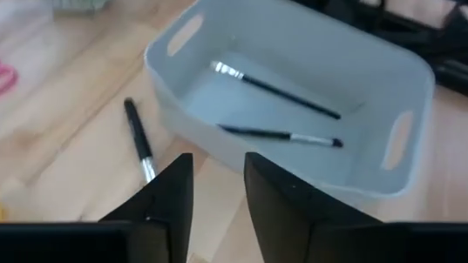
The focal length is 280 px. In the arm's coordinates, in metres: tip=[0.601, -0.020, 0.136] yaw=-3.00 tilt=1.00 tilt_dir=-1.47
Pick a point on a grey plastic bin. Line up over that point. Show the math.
Grey plastic bin: pixel (369, 63)
Spot straight below the gripper: (198, 246)
Gap right in the picture ~ 0.148 m
Gap up in the picture ~ 0.139 m
Picture right, in the arm's axes = (cos(yaw), sin(yaw)) = (cos(-3.00), sin(-3.00)) = (-0.990, -0.141)
Picture up, in the arm's axes = (-sin(yaw), cos(yaw)) = (0.141, -0.990)
Move = gap right * picture right + gap up * picture up = 0.148 * (-0.990, -0.141) + 0.139 * (0.141, -0.990) = (-0.127, -0.158) m
New position = tip + move = (0.601, -0.020) + (-0.127, -0.158) = (0.474, -0.178) m
Length of the move = sqrt((-0.127)**2 + (-0.158)**2) = 0.203 m
Lined up before moving (within 0.02 m)? 0.203 >= 0.02, so no
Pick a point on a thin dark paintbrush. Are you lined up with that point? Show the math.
Thin dark paintbrush: pixel (139, 139)
Spot straight below the gripper: (198, 246)
Gap right in the picture ~ -0.054 m
Gap up in the picture ~ 0.087 m
Picture right, in the arm's axes = (cos(yaw), sin(yaw)) = (cos(-3.00), sin(-3.00)) = (-0.990, -0.141)
Picture up, in the arm's axes = (-sin(yaw), cos(yaw)) = (0.141, -0.990)
Move = gap right * picture right + gap up * picture up = -0.054 * (-0.990, -0.141) + 0.087 * (0.141, -0.990) = (0.066, -0.079) m
New position = tip + move = (0.601, -0.020) + (0.066, -0.079) = (0.667, -0.099) m
Length of the move = sqrt(0.066**2 + (-0.079)**2) = 0.103 m
Lined up (within 0.02 m)? 0.103 >= 0.02, so no
